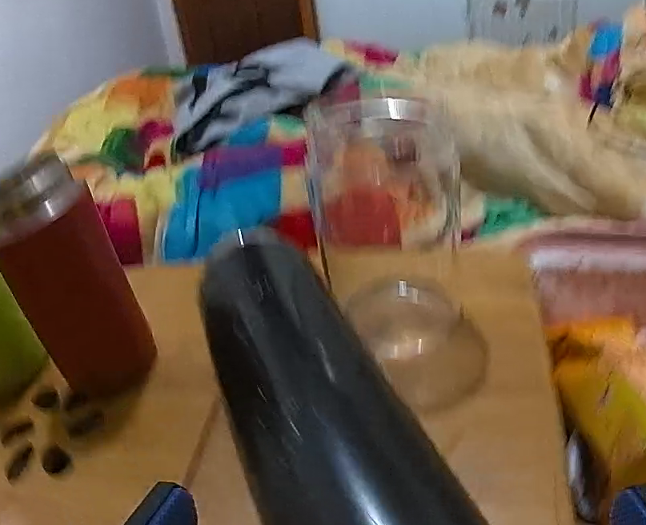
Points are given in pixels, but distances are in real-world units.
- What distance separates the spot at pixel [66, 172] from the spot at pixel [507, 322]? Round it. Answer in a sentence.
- Measured in 3D, the distance from the spot at pixel [66, 172] to the spot at pixel [507, 322] is 24 centimeters.
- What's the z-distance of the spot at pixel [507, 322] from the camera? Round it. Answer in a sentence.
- The spot at pixel [507, 322] lies at roughly 25 centimeters from the camera.
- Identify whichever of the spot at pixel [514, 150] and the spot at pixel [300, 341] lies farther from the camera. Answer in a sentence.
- Of the spot at pixel [514, 150] and the spot at pixel [300, 341], the more distant from the viewpoint is the spot at pixel [514, 150].
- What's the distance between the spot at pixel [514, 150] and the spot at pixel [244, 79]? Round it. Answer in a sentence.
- In the real scene, the spot at pixel [514, 150] and the spot at pixel [244, 79] are separated by 50 centimeters, point to point.
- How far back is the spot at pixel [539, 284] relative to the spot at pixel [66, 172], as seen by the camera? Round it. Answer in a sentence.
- The spot at pixel [539, 284] is more remote from the camera than the spot at pixel [66, 172] by 16 centimeters.
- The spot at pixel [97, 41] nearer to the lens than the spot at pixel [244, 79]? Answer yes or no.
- no
